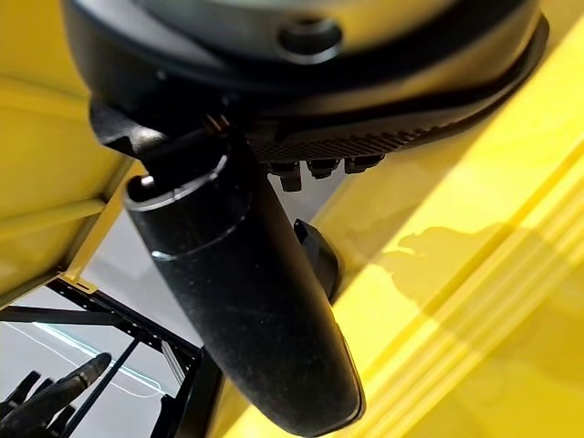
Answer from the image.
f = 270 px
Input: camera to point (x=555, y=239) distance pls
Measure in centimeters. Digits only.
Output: 14.2
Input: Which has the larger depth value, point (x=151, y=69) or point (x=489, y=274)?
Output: point (x=489, y=274)
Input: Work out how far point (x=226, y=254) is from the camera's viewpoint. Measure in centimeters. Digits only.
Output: 6.2
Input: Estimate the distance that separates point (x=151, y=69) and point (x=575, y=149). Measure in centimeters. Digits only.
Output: 18.7
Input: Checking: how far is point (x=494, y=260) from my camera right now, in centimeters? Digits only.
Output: 15.0
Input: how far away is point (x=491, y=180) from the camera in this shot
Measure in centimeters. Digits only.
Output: 17.4
